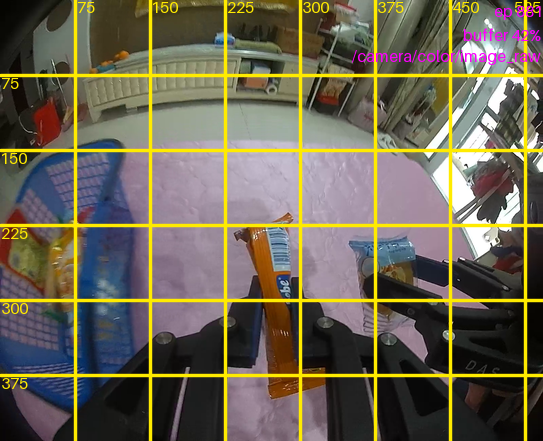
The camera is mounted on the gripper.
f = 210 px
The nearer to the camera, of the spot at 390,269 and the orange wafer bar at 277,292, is the orange wafer bar at 277,292.
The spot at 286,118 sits 51 inches from the camera.
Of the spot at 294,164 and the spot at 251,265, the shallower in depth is the spot at 251,265.
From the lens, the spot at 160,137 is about 38 inches away.
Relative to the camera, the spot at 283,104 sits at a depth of 56 inches.
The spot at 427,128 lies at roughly 88 inches from the camera.
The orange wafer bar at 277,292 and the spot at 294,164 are 13 inches apart.
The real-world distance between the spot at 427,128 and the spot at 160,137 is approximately 132 inches.
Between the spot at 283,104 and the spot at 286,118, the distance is 9 inches.
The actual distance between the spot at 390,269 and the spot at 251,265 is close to 7 inches.
